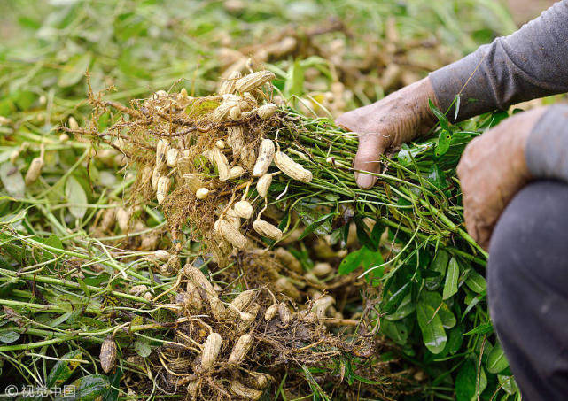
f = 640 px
Depth to the green leaf at pixel 431,327, please. Answer in a sentence.
=> The green leaf at pixel 431,327 appears at a camera distance of 62.3 centimetres.
Can you estimate how long the green leaf at pixel 431,327 is? Answer in a sentence.
=> Measured along its longest side, the green leaf at pixel 431,327 is about 5.2 centimetres.
